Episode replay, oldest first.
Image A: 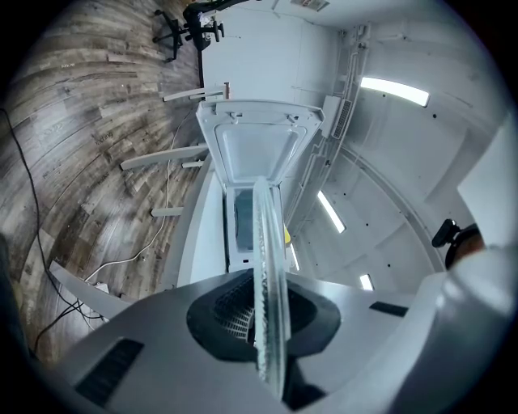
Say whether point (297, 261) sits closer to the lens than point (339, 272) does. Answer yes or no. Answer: No.
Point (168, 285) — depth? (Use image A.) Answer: 0.16 m.
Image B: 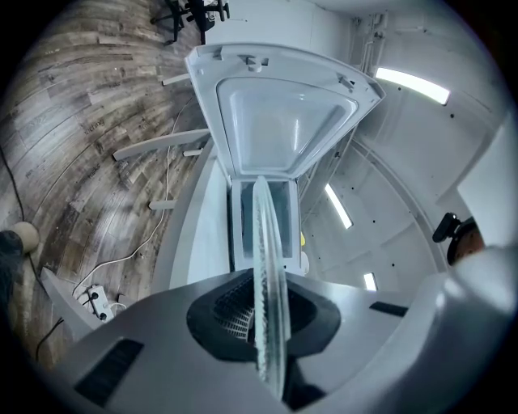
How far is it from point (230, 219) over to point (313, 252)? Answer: 4.96 m.
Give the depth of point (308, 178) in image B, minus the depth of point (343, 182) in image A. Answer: 0.75 m.
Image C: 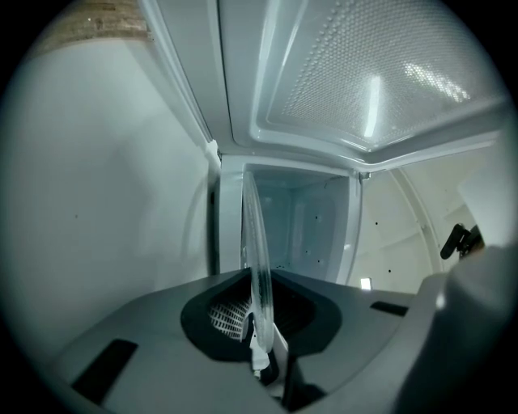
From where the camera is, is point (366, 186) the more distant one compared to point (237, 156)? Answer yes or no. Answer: Yes.
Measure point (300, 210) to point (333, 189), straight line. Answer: 0.18 m.
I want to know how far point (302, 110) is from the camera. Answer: 0.08 m.
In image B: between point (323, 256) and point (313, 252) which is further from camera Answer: Point (313, 252).
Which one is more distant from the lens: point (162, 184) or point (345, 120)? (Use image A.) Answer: Point (345, 120).
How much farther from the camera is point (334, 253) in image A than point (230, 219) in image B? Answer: 2.82 m.
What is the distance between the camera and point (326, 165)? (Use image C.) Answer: 0.16 m.
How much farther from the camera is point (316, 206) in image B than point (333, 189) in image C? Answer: 3.90 m.
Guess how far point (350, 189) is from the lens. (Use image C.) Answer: 0.17 m.
